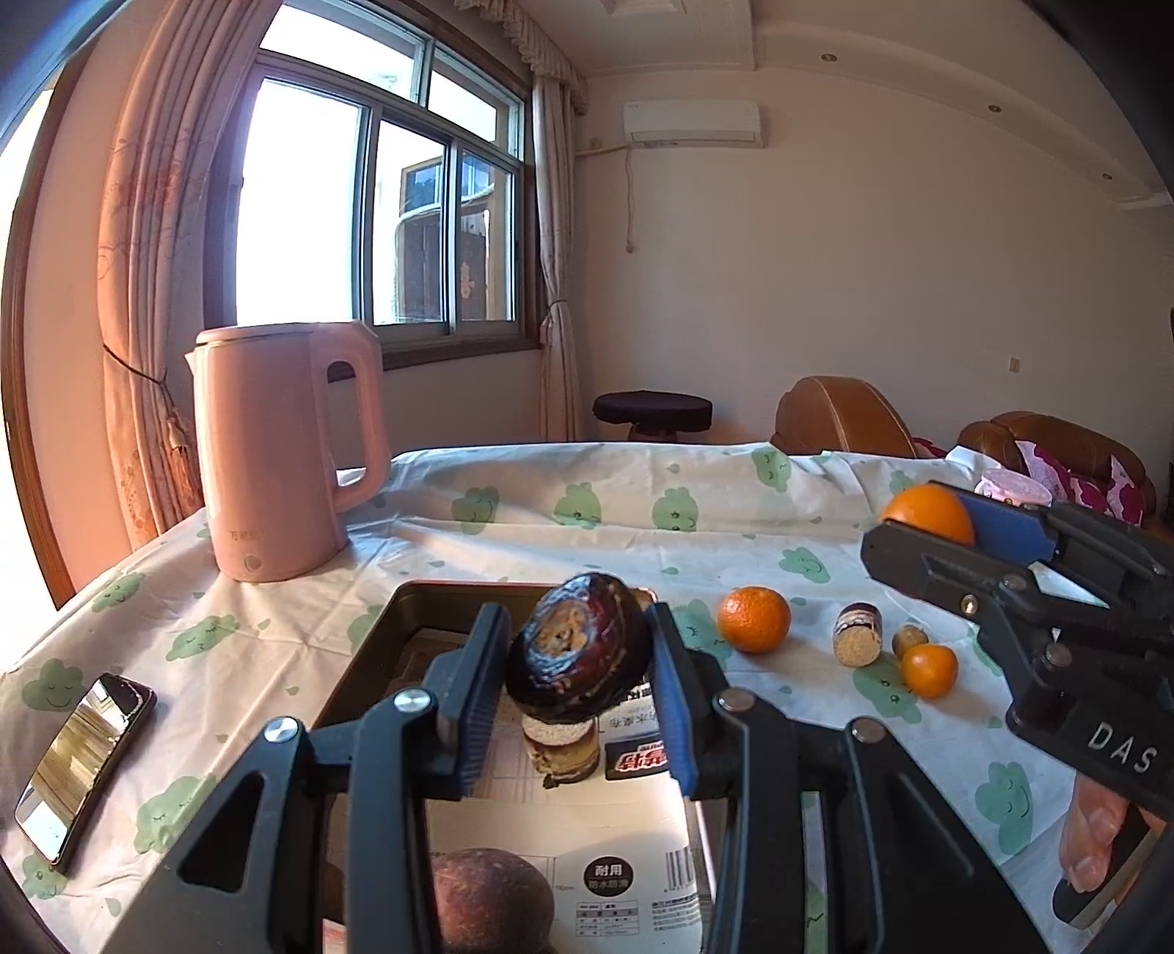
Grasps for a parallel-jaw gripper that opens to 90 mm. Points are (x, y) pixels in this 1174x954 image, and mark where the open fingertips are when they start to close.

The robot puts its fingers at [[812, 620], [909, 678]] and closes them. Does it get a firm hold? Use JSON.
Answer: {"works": false, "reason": "blocked"}

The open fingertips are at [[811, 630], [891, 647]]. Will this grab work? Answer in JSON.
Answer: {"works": true}

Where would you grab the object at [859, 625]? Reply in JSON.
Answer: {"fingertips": [[815, 632], [889, 652]]}

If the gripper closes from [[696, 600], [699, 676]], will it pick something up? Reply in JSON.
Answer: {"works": false, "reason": "misses"}

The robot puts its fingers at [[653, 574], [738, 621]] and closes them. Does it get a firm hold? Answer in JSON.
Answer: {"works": false, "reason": "finger_hits_object"}

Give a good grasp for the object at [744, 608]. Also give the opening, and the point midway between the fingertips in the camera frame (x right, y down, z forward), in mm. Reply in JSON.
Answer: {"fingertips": [[704, 606], [800, 661]], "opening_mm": 78, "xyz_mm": [110, 82, 258]}

